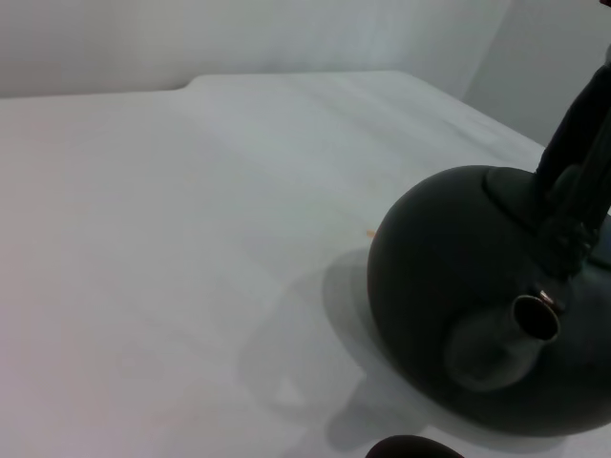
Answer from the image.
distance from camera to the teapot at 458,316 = 212 mm
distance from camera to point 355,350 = 265 mm
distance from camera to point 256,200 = 350 mm
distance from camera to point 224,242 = 301 mm
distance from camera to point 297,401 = 228 mm
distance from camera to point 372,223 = 375 mm
